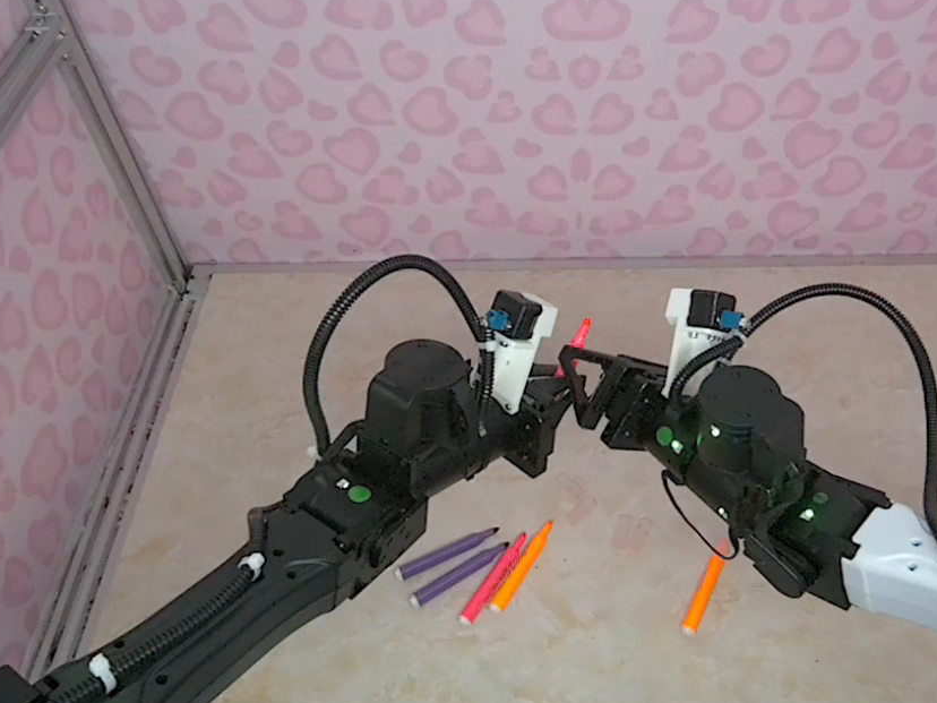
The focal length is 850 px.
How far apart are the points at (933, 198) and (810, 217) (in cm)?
16.6
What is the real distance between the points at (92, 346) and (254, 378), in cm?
19.8
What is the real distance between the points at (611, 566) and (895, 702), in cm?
31.1
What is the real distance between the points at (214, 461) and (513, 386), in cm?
53.4
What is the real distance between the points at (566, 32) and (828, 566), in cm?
68.7
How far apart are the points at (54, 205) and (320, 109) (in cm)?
32.9
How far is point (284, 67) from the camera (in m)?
1.025
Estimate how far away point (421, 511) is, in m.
0.600
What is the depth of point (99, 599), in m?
0.936
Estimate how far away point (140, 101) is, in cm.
105.7
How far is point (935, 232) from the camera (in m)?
1.239
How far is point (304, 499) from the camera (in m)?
0.575
